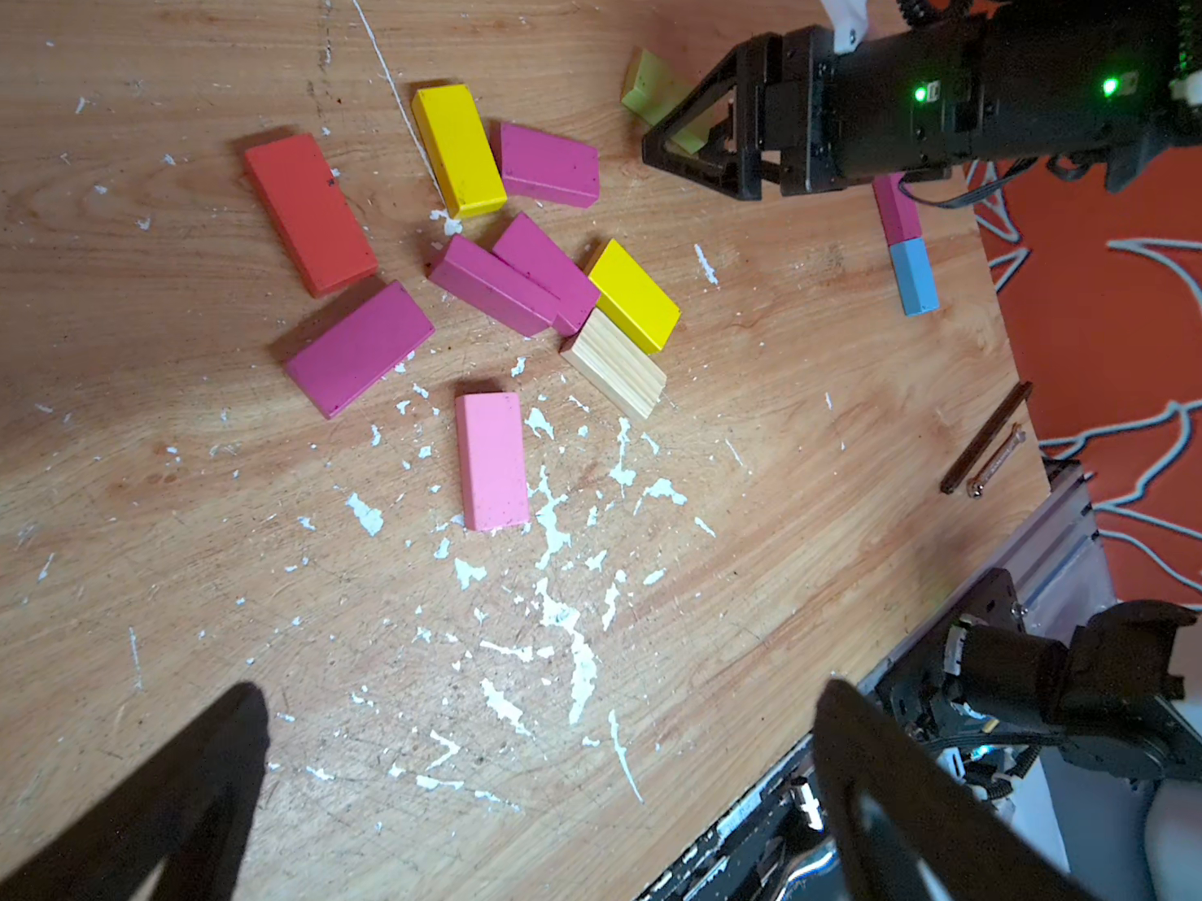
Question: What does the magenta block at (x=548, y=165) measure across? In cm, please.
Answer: 3.4 cm

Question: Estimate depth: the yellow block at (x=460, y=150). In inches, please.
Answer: 10.5 in

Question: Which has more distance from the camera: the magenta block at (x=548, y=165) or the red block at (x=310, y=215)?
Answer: The magenta block

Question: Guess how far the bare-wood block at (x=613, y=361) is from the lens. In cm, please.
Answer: 29.5 cm

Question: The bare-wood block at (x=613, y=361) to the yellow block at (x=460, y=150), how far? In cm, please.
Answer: 12.6 cm

